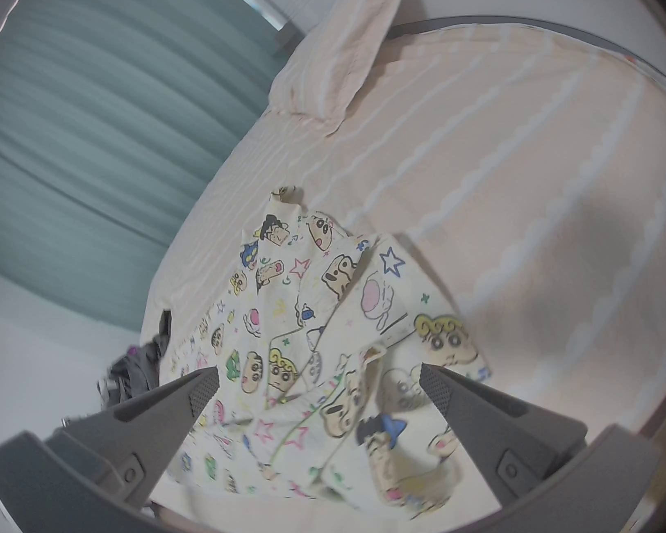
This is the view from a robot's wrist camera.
Input: Give me the range from the camera to the point at (431,196). Roughly is fine. Use a full sentence.
Output: Seen from the camera, the point at (431,196) lies at a depth of 20 centimetres.
Input: Please compare the point at (491,137) and the point at (198,314) and say which is nearer to the camera. Use a full sentence.
Output: Weighing the point at (491,137) against the point at (198,314) for camera distance, the nearer is the point at (491,137).
Input: How much farther from the viewer is the point at (148,301) than the point at (392,242)? Roughly is fine. Use a full sentence.
Output: The difference in camera distance, the point at (148,301) minus the point at (392,242), is 96 centimetres.
